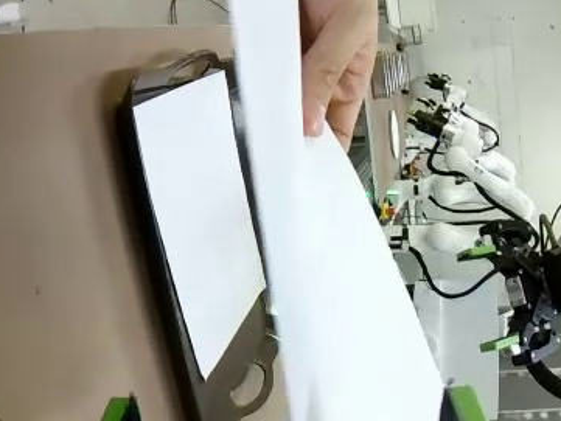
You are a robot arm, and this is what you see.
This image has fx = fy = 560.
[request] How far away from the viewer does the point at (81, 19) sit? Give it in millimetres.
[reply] About 1749 mm
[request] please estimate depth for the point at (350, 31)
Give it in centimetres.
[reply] About 26.7 cm
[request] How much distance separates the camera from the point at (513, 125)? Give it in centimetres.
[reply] About 441.5 cm
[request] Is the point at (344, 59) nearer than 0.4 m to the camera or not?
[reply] Yes
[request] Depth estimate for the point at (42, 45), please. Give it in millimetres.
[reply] About 377 mm
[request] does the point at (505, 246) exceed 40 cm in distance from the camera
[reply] Yes
